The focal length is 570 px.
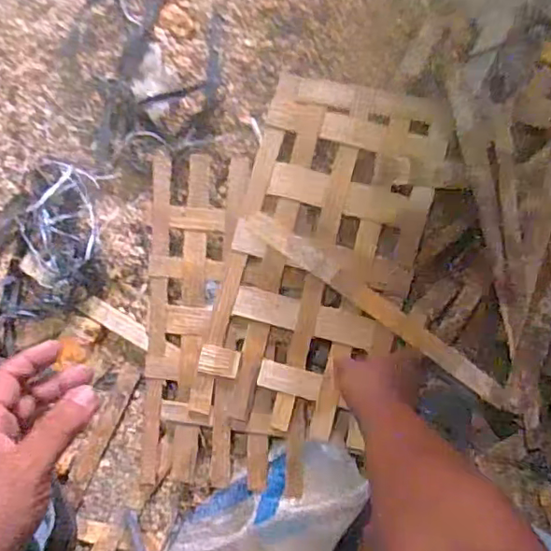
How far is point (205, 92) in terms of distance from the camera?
2.538 feet

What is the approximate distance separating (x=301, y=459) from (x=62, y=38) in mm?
650

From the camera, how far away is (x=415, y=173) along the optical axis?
727mm

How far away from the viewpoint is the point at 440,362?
744mm

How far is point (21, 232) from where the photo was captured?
762mm

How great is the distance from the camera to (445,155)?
723 mm

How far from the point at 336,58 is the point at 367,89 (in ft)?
0.22

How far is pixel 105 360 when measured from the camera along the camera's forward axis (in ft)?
2.54

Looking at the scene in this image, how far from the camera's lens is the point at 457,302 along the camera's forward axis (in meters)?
0.73

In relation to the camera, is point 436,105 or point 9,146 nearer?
point 436,105

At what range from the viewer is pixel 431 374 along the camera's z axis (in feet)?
2.45

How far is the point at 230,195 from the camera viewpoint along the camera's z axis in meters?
0.76

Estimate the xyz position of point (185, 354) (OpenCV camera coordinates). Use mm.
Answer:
(-120, 105, 758)

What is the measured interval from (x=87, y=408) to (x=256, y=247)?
41.4 cm

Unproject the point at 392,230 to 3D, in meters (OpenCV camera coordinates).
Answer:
(0.150, -0.058, 0.730)

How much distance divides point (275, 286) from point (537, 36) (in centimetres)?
46.5

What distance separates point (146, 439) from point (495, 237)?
53.3 cm

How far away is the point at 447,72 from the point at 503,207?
0.620 ft

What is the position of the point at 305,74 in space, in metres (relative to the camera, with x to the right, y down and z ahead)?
(0.040, -0.266, 0.759)
